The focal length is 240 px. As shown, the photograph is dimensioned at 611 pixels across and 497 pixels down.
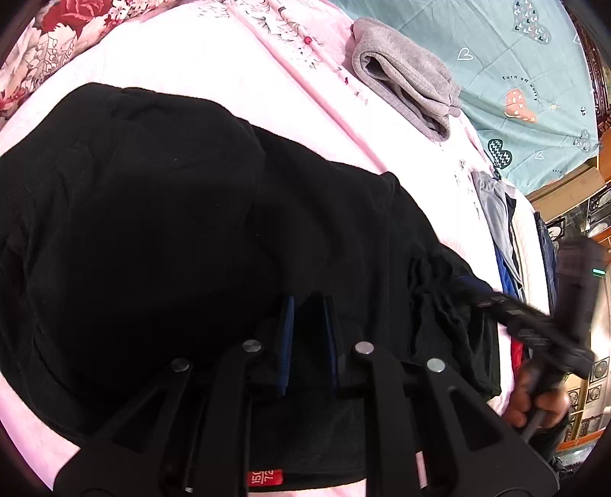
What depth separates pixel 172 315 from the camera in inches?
3.57

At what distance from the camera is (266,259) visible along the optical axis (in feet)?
0.39

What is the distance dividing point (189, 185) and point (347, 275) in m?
0.10

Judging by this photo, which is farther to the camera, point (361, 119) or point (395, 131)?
point (395, 131)

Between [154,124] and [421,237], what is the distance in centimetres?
22.8

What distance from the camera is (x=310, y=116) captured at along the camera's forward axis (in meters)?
0.20

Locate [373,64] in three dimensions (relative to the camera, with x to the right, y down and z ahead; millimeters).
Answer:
(101, -266, 264)

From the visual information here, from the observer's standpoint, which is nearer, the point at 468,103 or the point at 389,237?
the point at 389,237

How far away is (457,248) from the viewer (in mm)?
287

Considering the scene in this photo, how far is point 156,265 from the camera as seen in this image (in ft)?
0.27

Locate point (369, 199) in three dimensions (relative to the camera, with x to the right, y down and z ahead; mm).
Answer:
(47, -31, 165)

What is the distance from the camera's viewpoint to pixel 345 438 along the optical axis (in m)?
0.10

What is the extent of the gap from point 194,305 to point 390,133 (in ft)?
0.98

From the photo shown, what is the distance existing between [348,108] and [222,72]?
147 mm

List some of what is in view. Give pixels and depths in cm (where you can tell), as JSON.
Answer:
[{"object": "black pants", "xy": [160, 237], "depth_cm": 8.1}, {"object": "red size tag", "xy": [265, 478]}, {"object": "pink bedspread", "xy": [199, 65], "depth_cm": 15.0}, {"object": "folded grey garment", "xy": [405, 88], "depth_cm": 27.5}]

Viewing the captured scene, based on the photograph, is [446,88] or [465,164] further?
[465,164]

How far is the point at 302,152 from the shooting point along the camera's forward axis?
0.14m

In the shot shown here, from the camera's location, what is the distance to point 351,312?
0.453 feet
